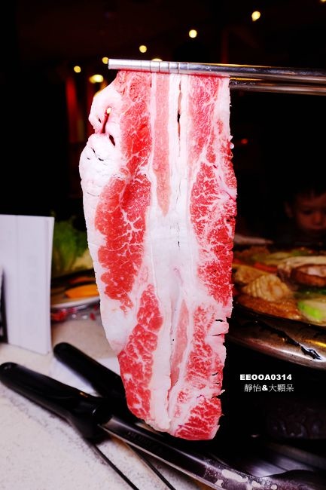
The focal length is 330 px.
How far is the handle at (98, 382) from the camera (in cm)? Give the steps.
Endpoints: (55, 345), (133, 416)
Real span ≈ 11.3 cm
Span in the image = √((133 - 55)² + (416 - 345)²) = 105 px
Distance from the camera = focal length · real span / span in the image = 330 · 11.3 / 105 = 35.5 cm
